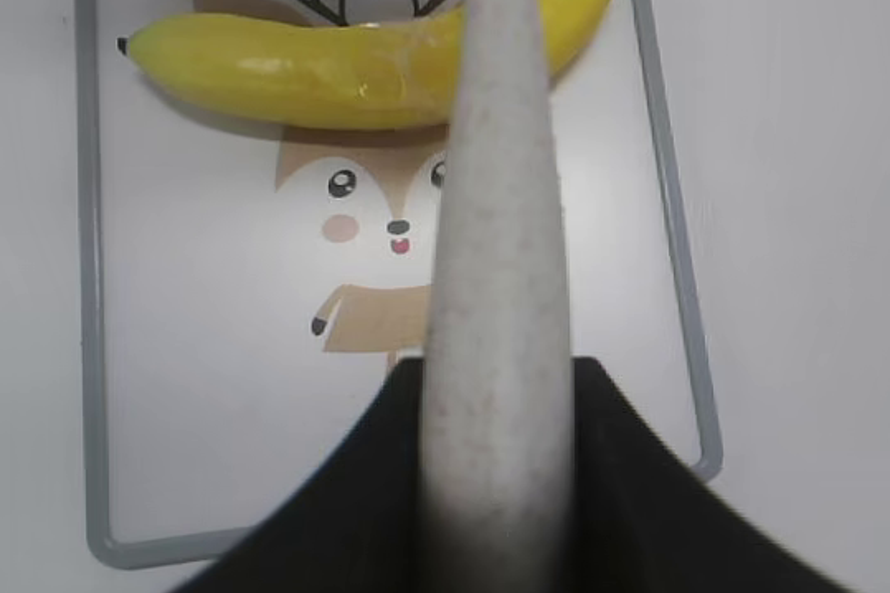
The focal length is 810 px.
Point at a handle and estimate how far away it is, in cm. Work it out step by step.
Pixel: (499, 266)
Edges: (433, 282), (567, 282)
Size in pixels = 567 − 433 = 134 px
Actual size ≈ 1.7 cm
Depth = focal length × actual size ÷ size in pixels = 810 × 1.7 ÷ 134 = 10.3 cm
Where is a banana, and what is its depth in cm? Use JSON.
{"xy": [357, 60], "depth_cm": 28.5}
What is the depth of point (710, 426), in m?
0.297
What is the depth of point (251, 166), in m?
0.305
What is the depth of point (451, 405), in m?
0.092
